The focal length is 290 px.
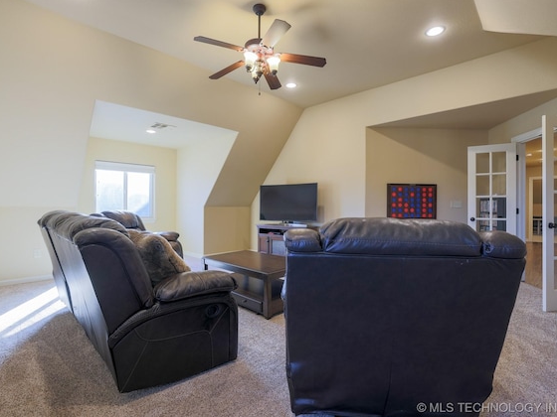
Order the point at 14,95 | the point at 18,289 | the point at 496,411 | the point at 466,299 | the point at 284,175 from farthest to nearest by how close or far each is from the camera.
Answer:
the point at 284,175 > the point at 18,289 > the point at 14,95 > the point at 496,411 > the point at 466,299

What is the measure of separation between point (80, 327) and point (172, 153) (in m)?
4.60

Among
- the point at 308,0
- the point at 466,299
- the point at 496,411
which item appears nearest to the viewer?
the point at 466,299

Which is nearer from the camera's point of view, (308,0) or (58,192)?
(308,0)

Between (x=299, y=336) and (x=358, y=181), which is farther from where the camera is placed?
(x=358, y=181)

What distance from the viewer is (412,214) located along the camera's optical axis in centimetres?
468

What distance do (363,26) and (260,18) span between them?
1012 mm

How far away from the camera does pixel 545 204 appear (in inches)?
115

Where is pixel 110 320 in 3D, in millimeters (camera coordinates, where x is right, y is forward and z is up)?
(-907, 1586, -607)

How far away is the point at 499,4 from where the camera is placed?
204 centimetres

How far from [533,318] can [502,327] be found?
224cm

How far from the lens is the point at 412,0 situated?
2475mm

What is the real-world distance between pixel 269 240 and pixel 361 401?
13.7ft

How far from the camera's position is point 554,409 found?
1543 millimetres

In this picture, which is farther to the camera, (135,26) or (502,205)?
(502,205)

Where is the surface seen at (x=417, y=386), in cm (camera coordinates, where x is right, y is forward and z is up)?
(61, 127, -78)

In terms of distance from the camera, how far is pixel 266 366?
1935 millimetres

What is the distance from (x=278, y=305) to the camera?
277cm

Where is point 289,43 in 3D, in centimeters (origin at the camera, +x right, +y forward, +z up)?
(13, 316, 180)

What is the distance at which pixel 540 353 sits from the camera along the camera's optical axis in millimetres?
2102

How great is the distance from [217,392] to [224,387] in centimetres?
5

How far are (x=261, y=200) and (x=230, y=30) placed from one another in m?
3.27

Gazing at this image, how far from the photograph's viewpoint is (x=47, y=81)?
3097mm
